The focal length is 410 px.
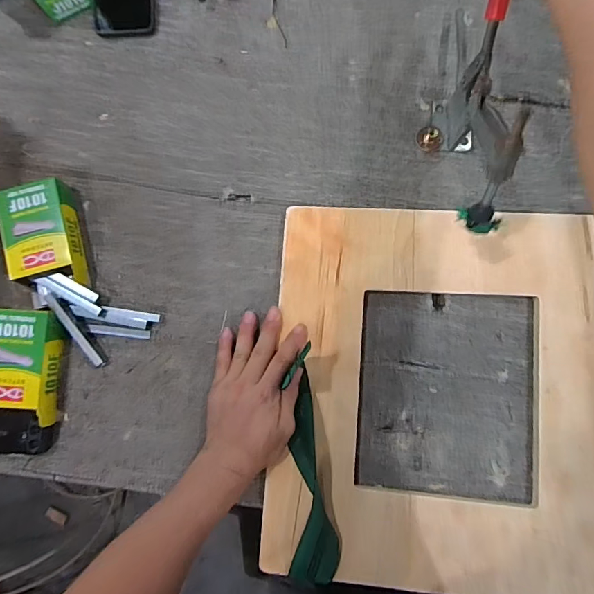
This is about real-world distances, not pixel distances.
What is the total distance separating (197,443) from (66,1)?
578 mm

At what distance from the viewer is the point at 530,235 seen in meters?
0.49

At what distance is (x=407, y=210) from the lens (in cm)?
49.6

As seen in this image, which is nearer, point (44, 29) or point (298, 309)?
point (298, 309)

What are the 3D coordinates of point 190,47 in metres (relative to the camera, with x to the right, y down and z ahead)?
(-0.141, -0.329, 0.535)

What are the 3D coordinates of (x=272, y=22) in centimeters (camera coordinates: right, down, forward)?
(-3.2, -36.5, 53.7)

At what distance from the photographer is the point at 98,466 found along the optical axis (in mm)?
492

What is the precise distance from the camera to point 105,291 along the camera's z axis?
50.3cm

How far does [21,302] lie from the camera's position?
503 mm

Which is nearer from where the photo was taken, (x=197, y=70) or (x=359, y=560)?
(x=359, y=560)

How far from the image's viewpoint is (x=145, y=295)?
0.51 m

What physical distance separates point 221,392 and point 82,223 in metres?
0.28

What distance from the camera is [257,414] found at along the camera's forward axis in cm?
43.6

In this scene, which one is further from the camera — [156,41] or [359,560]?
[156,41]

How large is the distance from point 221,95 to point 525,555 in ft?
2.13

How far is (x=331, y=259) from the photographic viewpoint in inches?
19.43

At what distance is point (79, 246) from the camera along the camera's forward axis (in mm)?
501

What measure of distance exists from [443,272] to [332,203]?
16.0cm

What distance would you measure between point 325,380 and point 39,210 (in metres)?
0.39

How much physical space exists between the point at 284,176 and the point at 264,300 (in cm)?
15.9

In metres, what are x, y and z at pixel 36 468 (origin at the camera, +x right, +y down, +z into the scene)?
(-0.304, 0.200, 0.489)
